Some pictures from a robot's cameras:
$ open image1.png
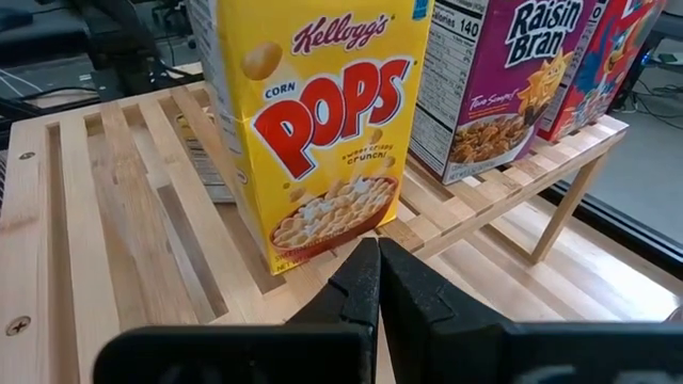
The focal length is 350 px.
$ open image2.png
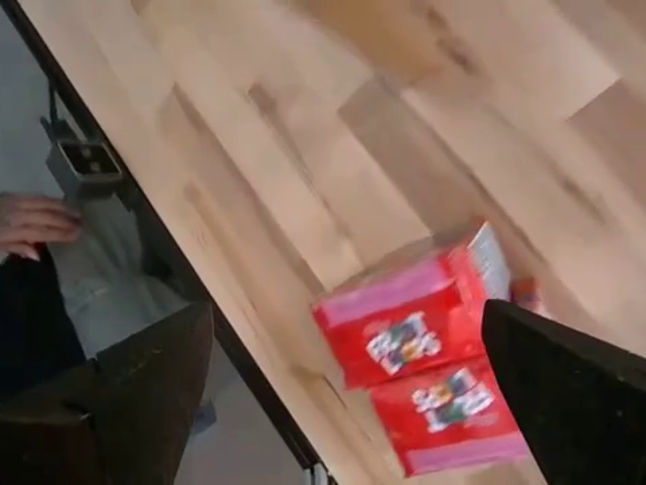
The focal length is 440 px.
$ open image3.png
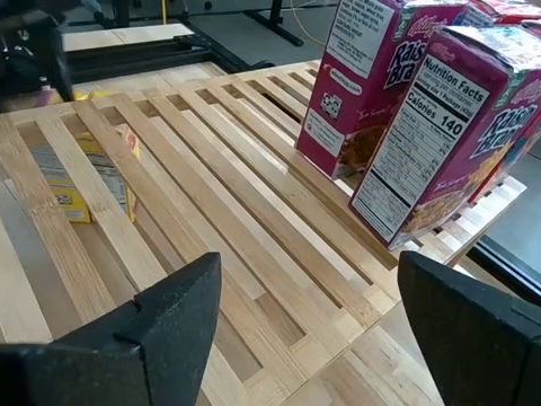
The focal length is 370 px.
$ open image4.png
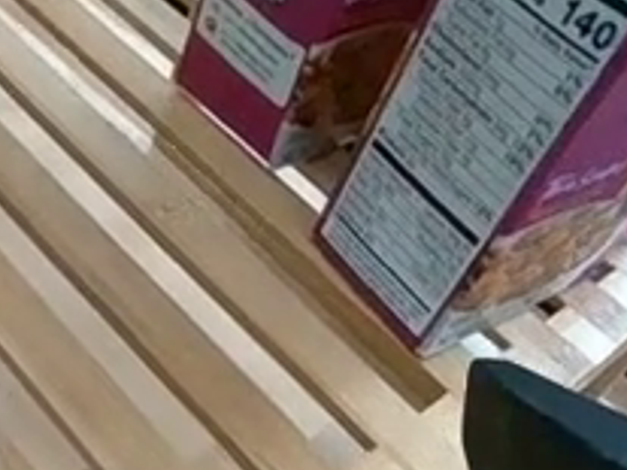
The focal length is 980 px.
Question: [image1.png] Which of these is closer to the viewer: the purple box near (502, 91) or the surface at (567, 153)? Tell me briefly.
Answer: The purple box near (502, 91) is in front.

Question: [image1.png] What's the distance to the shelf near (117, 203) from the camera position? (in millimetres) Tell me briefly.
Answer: Looks like 194 millimetres.

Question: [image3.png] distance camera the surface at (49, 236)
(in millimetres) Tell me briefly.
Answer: Maybe 190 millimetres.

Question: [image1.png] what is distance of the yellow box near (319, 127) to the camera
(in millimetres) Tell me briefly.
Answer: Roughly 123 millimetres.

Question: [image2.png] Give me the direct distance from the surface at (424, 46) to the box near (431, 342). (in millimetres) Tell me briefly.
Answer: Estimated: 194 millimetres.

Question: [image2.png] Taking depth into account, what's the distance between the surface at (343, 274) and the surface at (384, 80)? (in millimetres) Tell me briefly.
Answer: About 136 millimetres, straight-line.

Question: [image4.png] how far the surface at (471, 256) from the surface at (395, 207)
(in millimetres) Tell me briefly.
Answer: About 21 millimetres, straight-line.

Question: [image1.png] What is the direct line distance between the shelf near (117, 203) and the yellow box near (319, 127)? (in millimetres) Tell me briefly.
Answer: Around 143 millimetres.

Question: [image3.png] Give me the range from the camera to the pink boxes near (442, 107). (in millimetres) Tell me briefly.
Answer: 170 millimetres, roughly.

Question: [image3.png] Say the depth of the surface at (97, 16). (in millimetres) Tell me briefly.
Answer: I'd say 2596 millimetres.

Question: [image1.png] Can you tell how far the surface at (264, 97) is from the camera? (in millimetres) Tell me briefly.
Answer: Depth: 105 millimetres.

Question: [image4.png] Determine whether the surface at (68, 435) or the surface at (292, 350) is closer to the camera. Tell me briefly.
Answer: The surface at (68, 435) is nearer.

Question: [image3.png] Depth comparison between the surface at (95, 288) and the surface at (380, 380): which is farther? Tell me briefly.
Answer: Looks like the surface at (380, 380).

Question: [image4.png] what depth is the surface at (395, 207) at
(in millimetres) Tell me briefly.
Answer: It's about 228 millimetres away.

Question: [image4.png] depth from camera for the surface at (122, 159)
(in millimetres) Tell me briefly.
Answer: 253 millimetres from the camera.

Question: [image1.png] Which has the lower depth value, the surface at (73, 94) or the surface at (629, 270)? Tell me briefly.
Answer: Closer: the surface at (629, 270)

